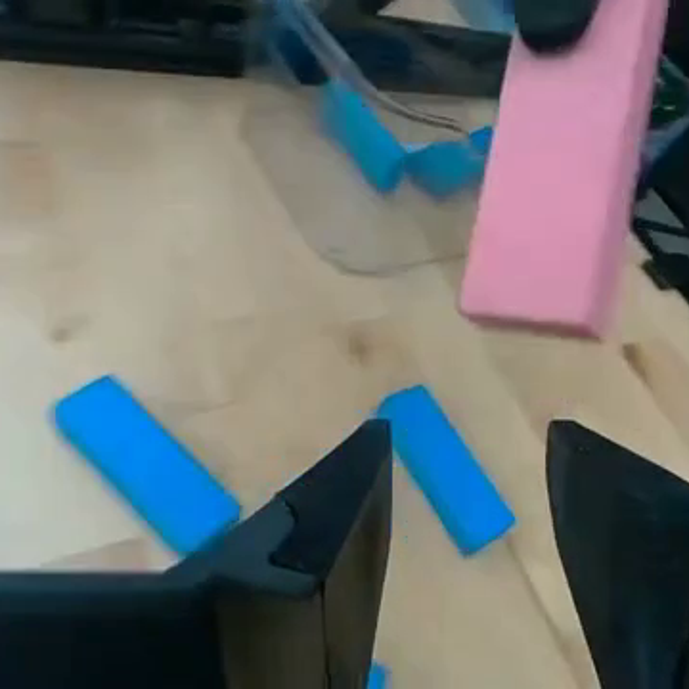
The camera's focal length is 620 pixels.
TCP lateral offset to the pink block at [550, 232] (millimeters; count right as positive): 13
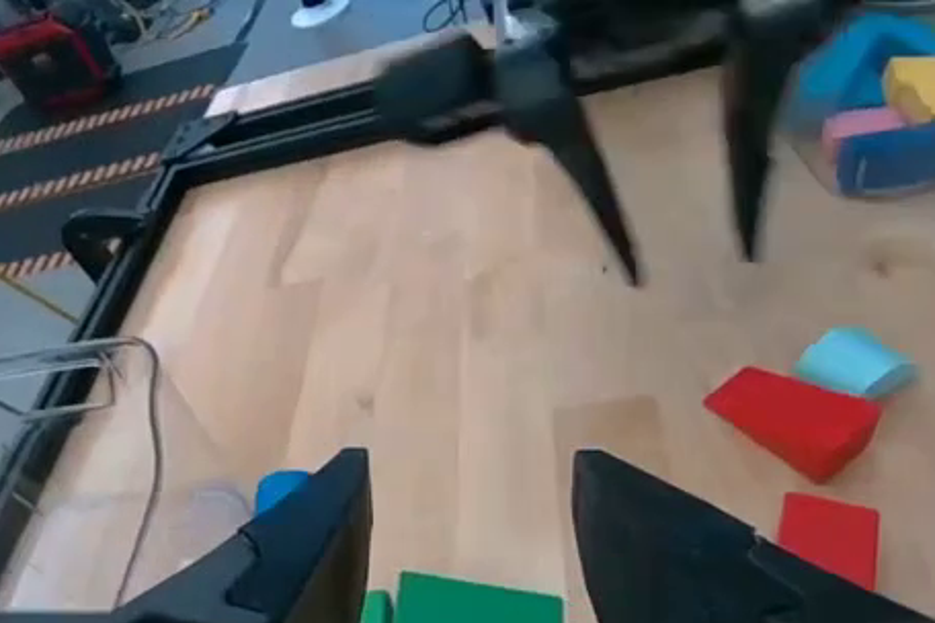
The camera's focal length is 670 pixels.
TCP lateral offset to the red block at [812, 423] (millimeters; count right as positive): 148
